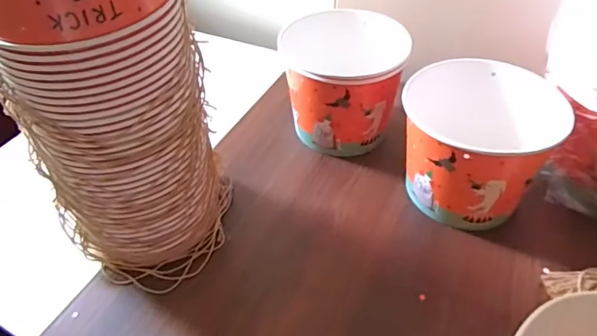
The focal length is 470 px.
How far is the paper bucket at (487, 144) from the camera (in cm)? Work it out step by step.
Endpoints: (405, 125), (574, 125)
Physical size ≈ 19.6 cm
Size in the image = 574 - 405 = 169 px
Depth = focal length · physical size / size in the image = 470 · 19.6 / 169 = 54.5 cm
